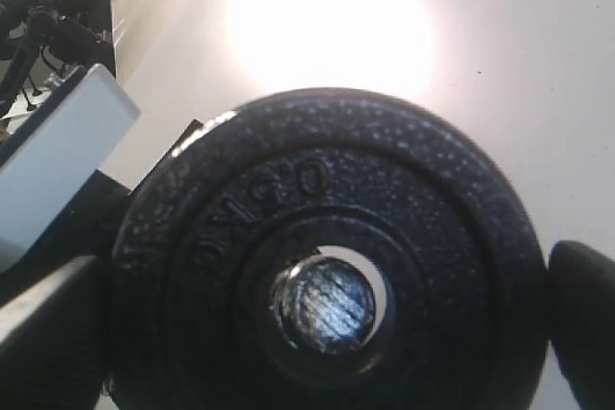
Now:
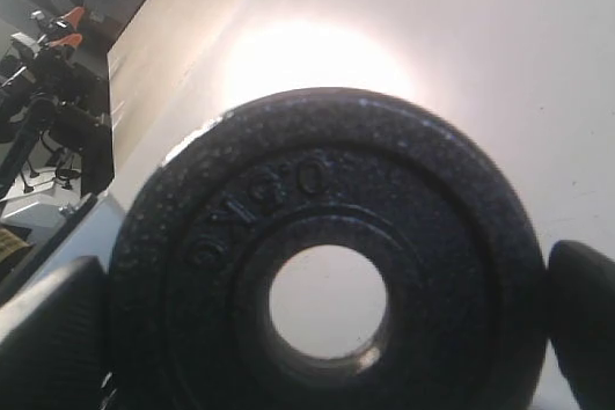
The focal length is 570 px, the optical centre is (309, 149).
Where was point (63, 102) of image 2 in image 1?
[62, 16]
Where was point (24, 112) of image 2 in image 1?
[24, 28]
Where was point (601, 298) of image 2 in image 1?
on the gripper
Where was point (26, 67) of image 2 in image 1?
out of view
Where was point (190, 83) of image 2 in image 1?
out of view
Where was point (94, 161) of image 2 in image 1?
hidden
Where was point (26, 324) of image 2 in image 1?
on the gripper
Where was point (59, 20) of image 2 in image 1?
out of view
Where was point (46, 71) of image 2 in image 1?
out of view
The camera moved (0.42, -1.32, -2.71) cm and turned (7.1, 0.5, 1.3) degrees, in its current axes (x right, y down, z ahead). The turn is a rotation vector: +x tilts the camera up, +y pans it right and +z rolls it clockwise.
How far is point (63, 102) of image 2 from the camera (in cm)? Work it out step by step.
In image 1: (62, 16)
Lens distortion: small
With the camera's turn undone = (62, 16) rotated by (-7.1, -0.5, -1.3) degrees = (59, 94)
Parallax in y = 94 - 102 = -8 px, too small to triangulate
Depth ≈ 142.5 cm
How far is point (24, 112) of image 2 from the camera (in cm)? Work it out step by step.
In image 1: (24, 28)
Lens distortion: small
With the camera's turn undone = (24, 28) rotated by (-7.1, -0.5, -1.3) degrees = (21, 106)
Parallax in y = 106 - 112 = -6 px, too small to triangulate
Depth ≈ 142.1 cm
